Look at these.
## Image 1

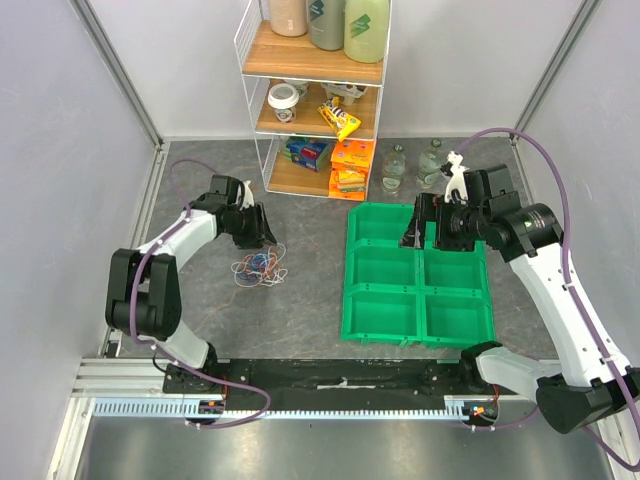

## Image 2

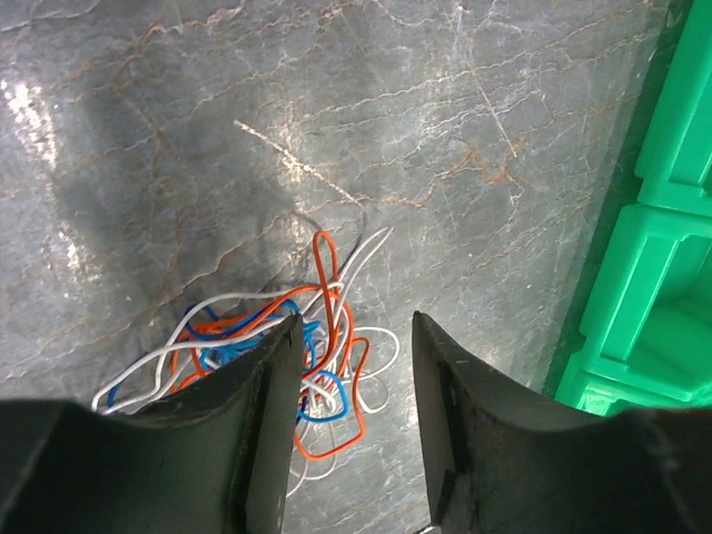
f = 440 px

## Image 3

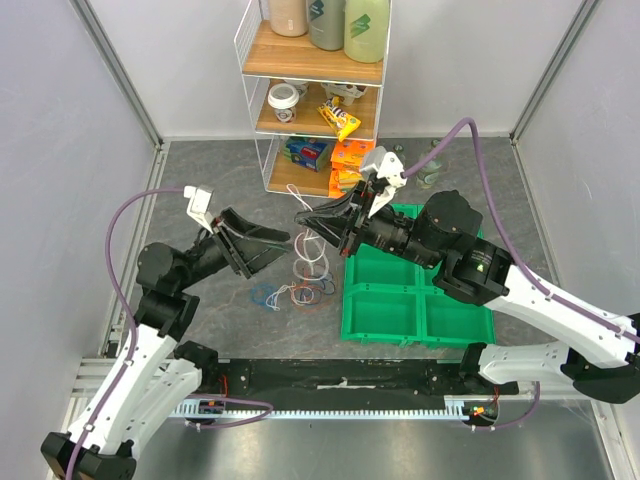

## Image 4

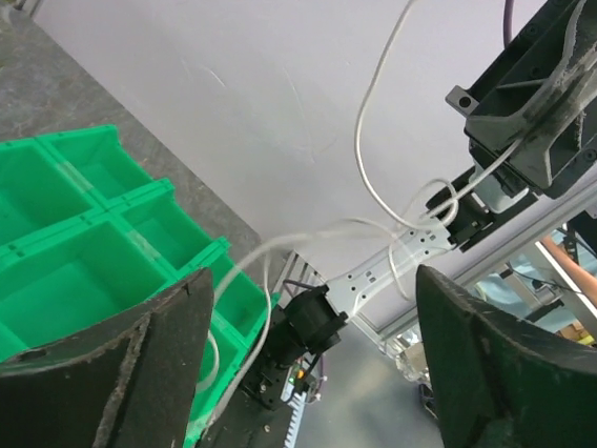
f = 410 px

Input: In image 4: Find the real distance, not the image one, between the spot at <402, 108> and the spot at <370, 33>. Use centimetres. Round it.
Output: Around 15 cm
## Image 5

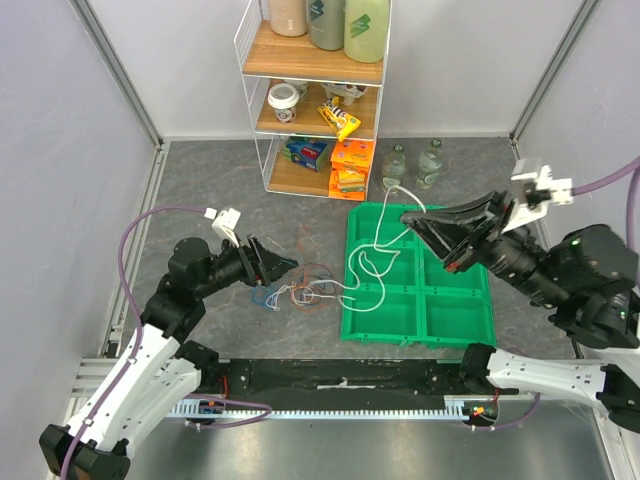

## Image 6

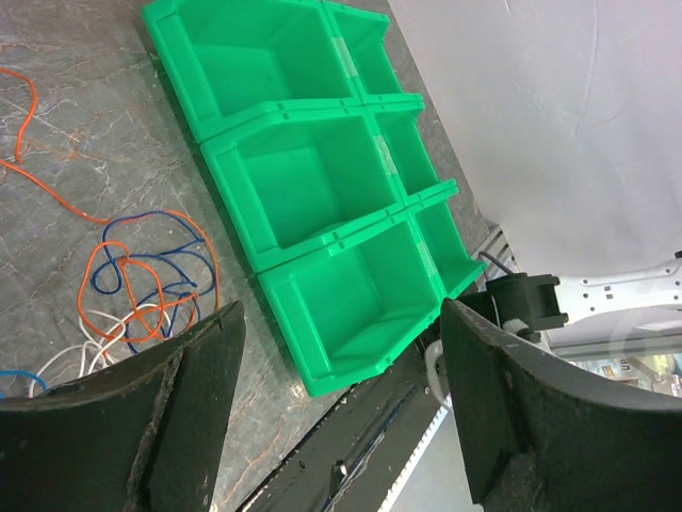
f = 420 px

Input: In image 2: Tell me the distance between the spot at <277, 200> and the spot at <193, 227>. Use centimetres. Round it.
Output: Around 3 cm
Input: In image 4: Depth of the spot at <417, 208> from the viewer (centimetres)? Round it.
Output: Around 83 cm
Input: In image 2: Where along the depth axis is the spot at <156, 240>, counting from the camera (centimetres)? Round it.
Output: Around 16 cm
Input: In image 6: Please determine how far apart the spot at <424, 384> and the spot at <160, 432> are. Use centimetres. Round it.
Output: Around 48 cm
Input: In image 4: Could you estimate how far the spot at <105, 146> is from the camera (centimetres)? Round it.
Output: Around 64 cm
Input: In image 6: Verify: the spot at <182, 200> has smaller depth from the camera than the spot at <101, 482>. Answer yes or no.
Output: No
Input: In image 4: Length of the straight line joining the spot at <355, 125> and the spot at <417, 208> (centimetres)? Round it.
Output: Around 21 cm
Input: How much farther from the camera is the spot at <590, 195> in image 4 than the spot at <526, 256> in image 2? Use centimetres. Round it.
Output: 49 cm
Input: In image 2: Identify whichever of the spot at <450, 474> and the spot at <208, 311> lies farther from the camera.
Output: The spot at <208, 311>
